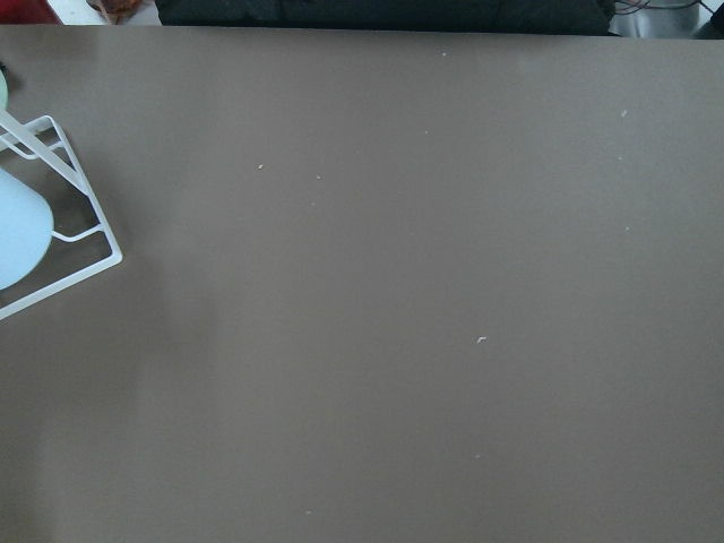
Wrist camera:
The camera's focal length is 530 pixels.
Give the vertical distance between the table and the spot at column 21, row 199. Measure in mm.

101mm

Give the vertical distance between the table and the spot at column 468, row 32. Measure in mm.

0mm

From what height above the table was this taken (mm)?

392mm

